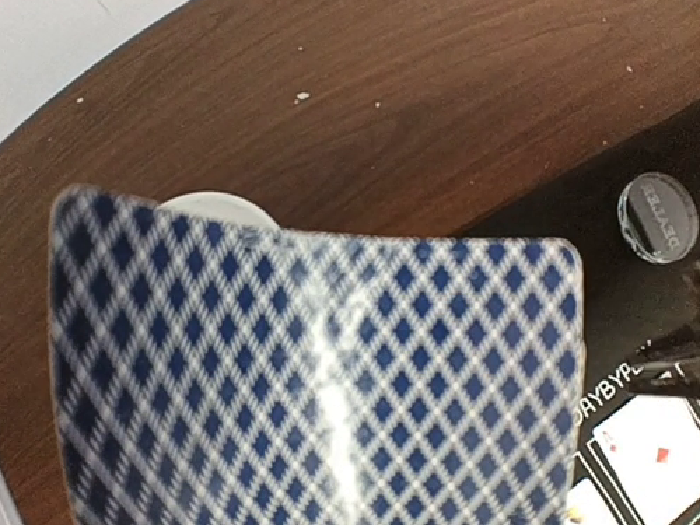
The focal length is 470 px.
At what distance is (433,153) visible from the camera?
0.30 metres

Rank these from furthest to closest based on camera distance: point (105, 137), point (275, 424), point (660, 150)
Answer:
point (105, 137)
point (660, 150)
point (275, 424)

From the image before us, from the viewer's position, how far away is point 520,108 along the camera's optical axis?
0.30 metres

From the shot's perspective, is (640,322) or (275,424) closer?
(275,424)

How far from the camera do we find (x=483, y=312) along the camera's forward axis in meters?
0.05

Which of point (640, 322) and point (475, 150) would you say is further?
point (475, 150)

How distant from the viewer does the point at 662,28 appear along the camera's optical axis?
1.007 ft

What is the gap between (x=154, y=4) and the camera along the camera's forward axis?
14.38 inches

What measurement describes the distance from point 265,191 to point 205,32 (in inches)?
6.75

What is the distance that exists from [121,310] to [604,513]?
0.915 ft

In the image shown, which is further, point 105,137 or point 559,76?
point 105,137

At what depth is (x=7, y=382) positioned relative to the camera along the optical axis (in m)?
0.30

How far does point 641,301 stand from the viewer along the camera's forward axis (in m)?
0.25

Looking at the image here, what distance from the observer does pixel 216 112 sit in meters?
0.33

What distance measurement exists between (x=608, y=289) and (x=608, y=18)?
236 mm

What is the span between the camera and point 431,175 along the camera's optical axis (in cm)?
29.3

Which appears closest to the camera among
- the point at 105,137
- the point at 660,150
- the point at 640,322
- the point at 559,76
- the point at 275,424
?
the point at 275,424

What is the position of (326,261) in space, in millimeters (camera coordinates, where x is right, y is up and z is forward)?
(-3, 0, 52)

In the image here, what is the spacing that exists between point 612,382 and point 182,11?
0.45m

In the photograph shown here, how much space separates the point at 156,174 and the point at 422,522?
0.33 m

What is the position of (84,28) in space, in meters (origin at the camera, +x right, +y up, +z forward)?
(-0.241, 0.208, 0.344)

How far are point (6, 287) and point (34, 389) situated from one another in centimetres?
9.1

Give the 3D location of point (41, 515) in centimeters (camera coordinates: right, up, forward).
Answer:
(-23.4, -18.3, 26.5)
